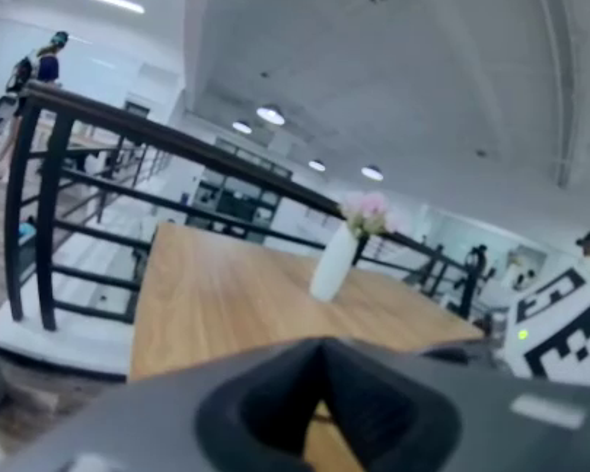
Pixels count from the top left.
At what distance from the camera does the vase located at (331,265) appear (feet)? 1.7 ft
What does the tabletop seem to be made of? The tabletop seems to be made of wood.
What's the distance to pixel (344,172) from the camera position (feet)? 20.4 ft
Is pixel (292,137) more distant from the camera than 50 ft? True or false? false
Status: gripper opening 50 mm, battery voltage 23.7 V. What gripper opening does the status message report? The gripper opening is reported as 50 mm.
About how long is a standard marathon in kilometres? About 42 kilometres.
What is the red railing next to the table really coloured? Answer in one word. Black.
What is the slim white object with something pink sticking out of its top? It is a vase holding pink flowers.
